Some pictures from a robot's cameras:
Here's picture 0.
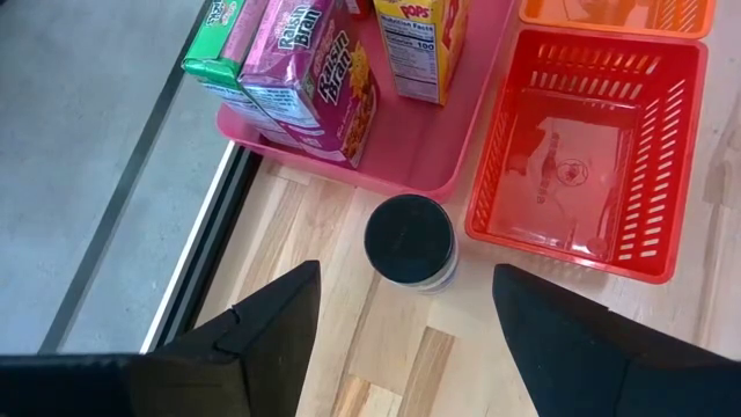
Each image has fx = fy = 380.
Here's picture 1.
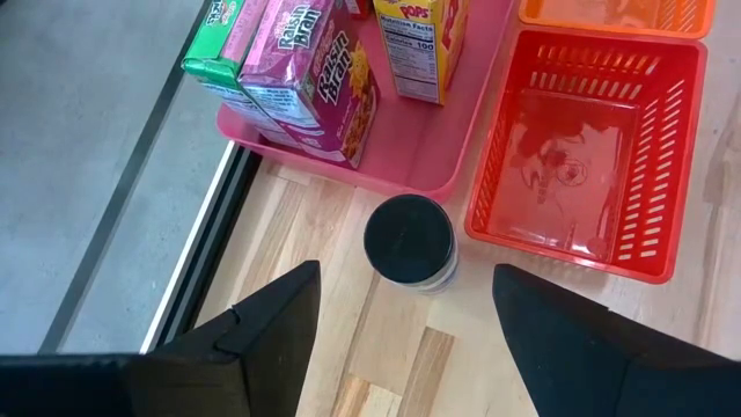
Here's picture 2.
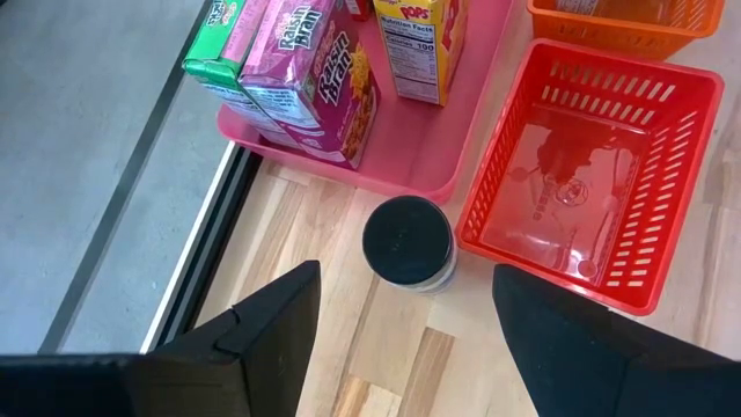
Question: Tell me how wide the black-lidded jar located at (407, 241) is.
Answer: 4.6 cm

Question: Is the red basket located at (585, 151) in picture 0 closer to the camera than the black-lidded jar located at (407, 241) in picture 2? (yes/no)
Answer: no

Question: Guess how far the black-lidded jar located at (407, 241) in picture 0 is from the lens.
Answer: 18.2 cm

